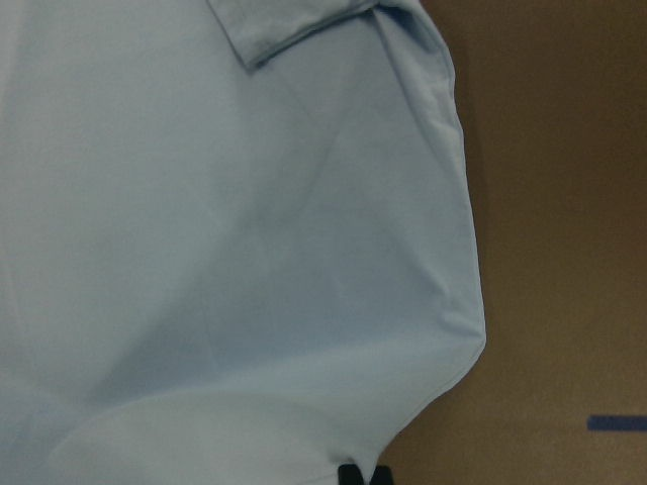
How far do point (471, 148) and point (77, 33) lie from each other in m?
0.290

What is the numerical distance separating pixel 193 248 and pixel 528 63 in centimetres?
24.3

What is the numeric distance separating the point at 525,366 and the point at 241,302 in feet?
0.612

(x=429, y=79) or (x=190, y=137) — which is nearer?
(x=429, y=79)

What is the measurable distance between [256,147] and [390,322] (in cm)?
14.6

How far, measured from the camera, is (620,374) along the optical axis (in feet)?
0.900

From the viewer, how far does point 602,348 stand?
27.5 centimetres

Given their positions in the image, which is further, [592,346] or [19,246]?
[19,246]

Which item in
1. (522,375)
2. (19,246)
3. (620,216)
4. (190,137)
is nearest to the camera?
(620,216)

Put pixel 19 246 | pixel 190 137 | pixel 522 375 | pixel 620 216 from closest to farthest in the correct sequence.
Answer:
pixel 620 216
pixel 522 375
pixel 190 137
pixel 19 246

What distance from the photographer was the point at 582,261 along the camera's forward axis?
0.895 feet

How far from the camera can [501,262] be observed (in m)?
0.284

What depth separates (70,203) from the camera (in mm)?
354

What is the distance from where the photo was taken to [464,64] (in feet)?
0.908

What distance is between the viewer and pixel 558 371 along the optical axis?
11.14 inches

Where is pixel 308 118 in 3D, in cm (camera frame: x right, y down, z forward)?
(-1.0, -8.0, 30.4)

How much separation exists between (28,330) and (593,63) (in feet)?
1.368

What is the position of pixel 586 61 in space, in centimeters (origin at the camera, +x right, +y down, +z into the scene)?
(14.7, -10.1, 26.1)

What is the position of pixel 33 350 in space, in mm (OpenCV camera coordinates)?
(-216, 81, 346)

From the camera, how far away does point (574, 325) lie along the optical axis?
278 millimetres

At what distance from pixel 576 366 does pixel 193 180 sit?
27.4 cm

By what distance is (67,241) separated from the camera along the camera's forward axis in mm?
354

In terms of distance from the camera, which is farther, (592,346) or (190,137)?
(190,137)
